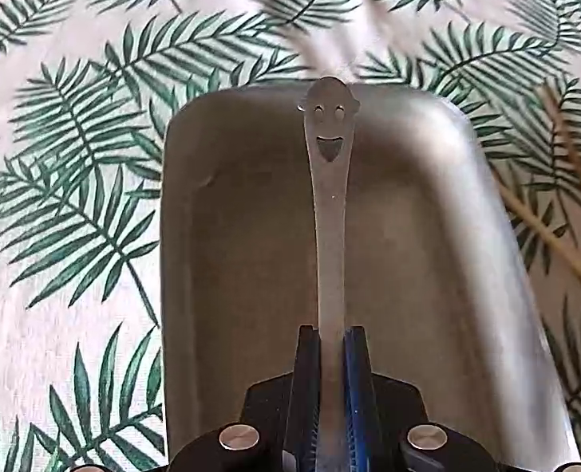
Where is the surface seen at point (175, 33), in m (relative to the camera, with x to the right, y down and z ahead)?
(-0.074, -0.126, 0.285)

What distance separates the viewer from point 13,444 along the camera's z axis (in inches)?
6.43

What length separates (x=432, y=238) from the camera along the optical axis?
0.715ft

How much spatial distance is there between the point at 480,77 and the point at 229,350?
22.7 centimetres

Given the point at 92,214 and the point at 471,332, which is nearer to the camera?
the point at 471,332

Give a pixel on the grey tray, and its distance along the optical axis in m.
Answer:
[205, 284], 0.198 m

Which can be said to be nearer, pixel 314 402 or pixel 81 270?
pixel 314 402

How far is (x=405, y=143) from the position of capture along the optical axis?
0.723 feet

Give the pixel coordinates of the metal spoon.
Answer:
[328, 236]

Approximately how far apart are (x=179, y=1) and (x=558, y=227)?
0.277 metres

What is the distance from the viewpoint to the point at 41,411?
0.563ft

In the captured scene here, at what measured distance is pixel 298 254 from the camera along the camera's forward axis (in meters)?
0.210

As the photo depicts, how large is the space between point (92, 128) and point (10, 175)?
0.168 ft

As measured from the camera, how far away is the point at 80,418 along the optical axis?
17.2cm

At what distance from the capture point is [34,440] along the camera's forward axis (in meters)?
0.165

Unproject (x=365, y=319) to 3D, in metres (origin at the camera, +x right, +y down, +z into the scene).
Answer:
(0.030, 0.034, 0.198)

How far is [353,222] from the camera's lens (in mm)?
220

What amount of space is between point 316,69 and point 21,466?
252 mm

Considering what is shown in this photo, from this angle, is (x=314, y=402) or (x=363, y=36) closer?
(x=314, y=402)
